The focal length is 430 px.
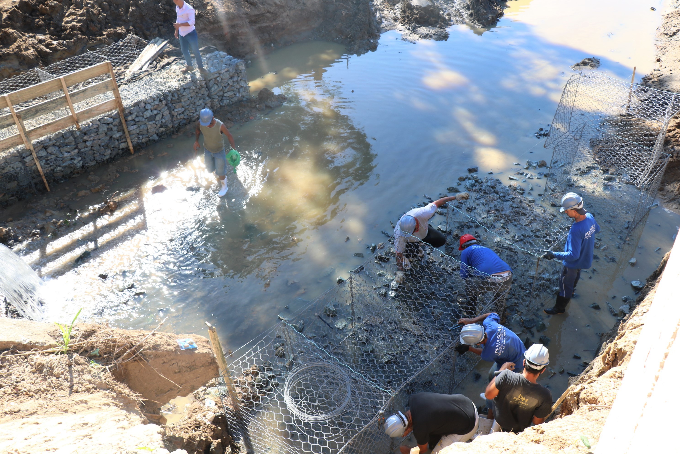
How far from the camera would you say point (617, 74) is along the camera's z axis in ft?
45.5

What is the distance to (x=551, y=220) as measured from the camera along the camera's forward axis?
8.23m

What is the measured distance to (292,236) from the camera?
830 centimetres

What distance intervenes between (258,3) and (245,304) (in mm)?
12060

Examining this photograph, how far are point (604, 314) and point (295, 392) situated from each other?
4.81 metres

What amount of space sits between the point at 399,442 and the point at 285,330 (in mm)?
1865

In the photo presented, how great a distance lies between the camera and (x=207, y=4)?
45.8 feet

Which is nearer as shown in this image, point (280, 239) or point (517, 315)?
point (517, 315)

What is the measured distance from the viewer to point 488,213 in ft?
27.8

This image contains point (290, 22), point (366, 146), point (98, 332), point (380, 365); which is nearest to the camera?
point (98, 332)

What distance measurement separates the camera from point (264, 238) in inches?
325

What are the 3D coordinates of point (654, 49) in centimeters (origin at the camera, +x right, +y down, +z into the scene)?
(1139, -641, 1542)

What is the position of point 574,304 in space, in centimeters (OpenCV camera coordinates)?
(371, 122, 672)

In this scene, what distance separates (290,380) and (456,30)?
16493 mm

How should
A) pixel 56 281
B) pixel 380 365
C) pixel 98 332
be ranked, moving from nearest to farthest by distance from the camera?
pixel 98 332, pixel 380 365, pixel 56 281

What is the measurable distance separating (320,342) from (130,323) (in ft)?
10.0

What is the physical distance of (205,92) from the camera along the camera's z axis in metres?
11.3

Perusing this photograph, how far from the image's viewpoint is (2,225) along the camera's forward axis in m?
8.18

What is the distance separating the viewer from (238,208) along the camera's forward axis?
8.92 meters

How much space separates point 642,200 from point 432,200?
394 cm

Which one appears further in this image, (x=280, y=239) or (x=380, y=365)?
(x=280, y=239)

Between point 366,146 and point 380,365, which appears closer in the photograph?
point 380,365

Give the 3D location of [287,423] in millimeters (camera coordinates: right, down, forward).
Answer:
(-638, 2391, 5180)
